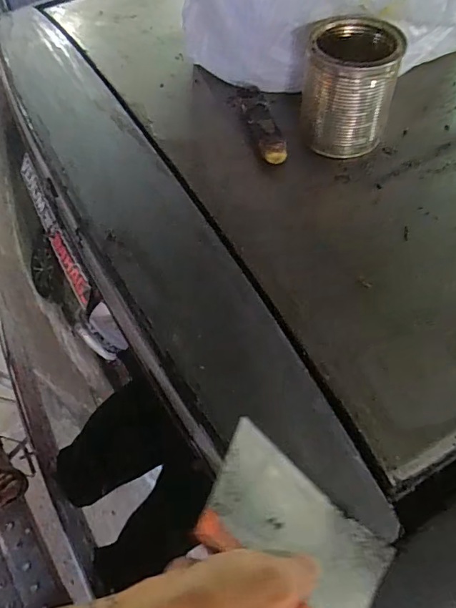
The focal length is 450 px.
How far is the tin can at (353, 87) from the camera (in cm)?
50.7
